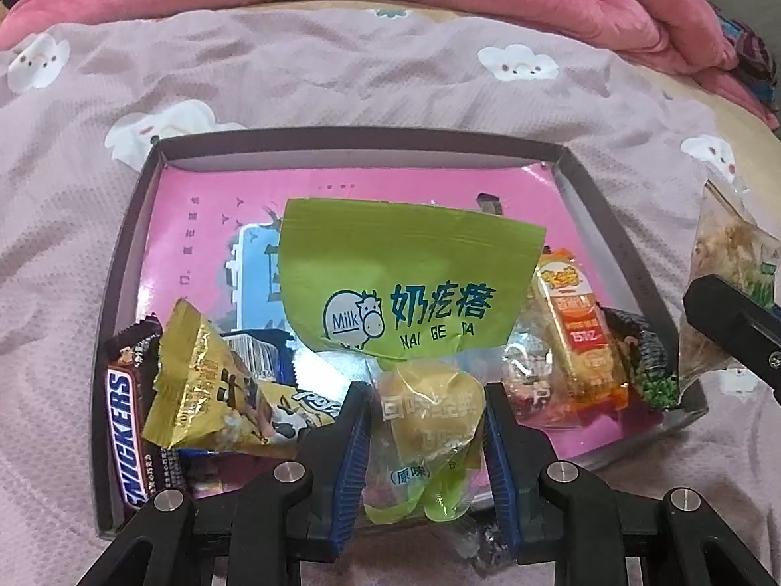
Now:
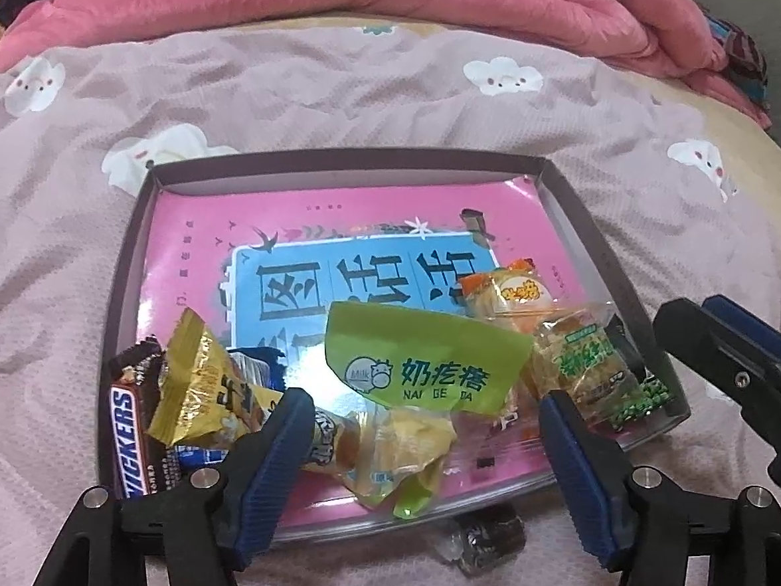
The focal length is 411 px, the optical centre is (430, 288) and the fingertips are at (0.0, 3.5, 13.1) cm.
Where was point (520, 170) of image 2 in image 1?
[538, 156]
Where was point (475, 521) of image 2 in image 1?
[493, 516]
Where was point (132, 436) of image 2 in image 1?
[129, 423]
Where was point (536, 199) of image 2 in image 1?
[553, 186]
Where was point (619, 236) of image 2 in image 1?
[636, 227]
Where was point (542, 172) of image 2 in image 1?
[560, 159]
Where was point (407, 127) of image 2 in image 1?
[422, 109]
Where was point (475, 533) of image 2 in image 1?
[493, 530]
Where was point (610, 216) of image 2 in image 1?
[626, 206]
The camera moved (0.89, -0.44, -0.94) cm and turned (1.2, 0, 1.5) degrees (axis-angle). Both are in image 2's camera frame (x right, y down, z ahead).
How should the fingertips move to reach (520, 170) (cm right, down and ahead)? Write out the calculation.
In image 1: (538, 156)
Lens distortion: too large to triangulate
Depth ≈ 31.5 cm
Right of the camera ≈ 7.2 cm
Down from the camera ≈ -9.5 cm
From the fingertips = (right, down, depth) - fingertips = (7.2, -9.5, 31.5) - (0.0, 3.5, 13.1) = (7.2, -13.0, 18.4) cm
Would the fingertips close on that exact spot? no
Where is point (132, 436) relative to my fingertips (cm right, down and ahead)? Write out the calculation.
In image 1: (129, 423)
Lens distortion: too large to triangulate
Depth ≈ 12.2 cm
Right of the camera ≈ -11.7 cm
Down from the camera ≈ 5.8 cm
From the fingertips = (right, down, depth) - fingertips = (-11.7, 5.8, 12.2) - (0.0, 3.5, 13.1) = (-11.7, 2.3, -0.9) cm
Would the fingertips close on that exact spot? no
